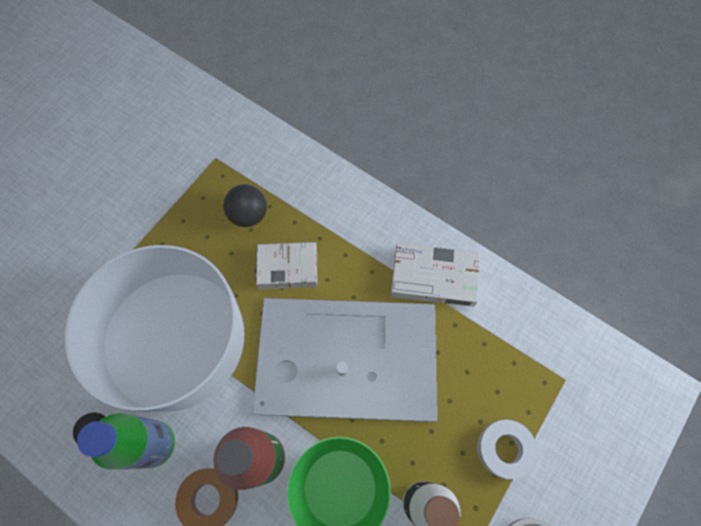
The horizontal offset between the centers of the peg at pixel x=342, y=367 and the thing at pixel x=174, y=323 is 21.4 cm.
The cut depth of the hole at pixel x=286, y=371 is 0.6 cm.
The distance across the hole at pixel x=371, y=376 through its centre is 1.2 cm.
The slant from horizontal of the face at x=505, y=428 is 0°.
